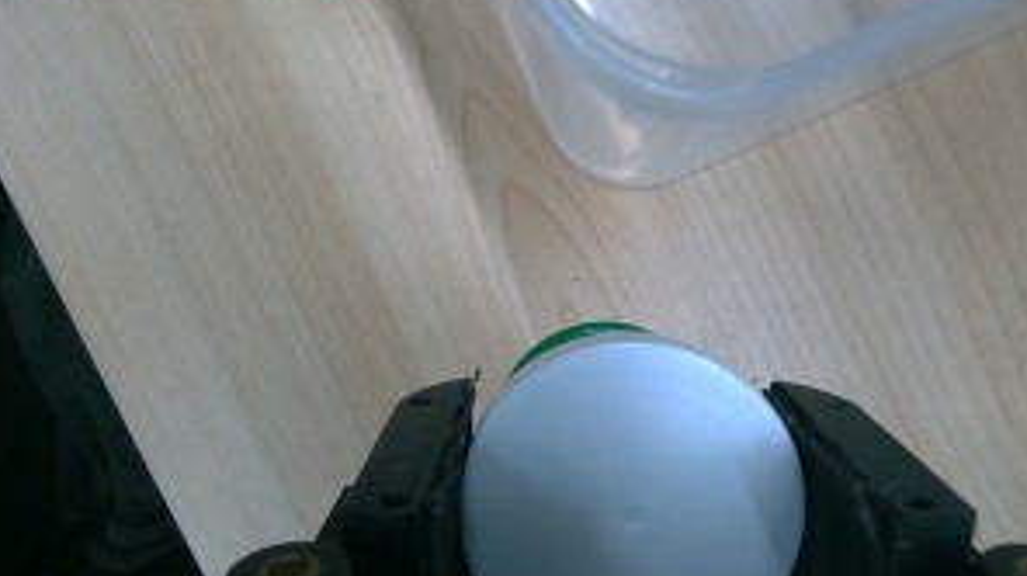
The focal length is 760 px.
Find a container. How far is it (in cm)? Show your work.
Location: (629, 501)
Opposite edges: (466, 503), (803, 503)
Size in pixels = 803 − 466 = 337 px
Real size ≈ 3.8 cm
Distance from the camera = focal length × real size ÷ size in pixels = 760 × 3.8 ÷ 337 = 8.6 cm
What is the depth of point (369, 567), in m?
0.072
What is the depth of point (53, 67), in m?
0.216
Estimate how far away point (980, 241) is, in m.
0.226
